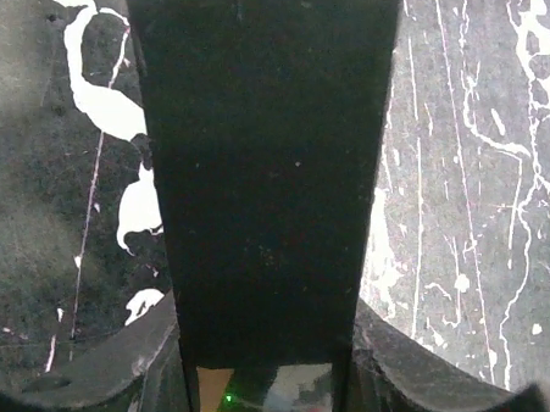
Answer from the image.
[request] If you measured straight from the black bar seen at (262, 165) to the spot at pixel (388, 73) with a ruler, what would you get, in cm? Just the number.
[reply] 2
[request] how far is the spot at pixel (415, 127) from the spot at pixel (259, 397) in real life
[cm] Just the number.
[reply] 12
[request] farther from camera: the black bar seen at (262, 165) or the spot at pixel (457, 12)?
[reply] spot at pixel (457, 12)
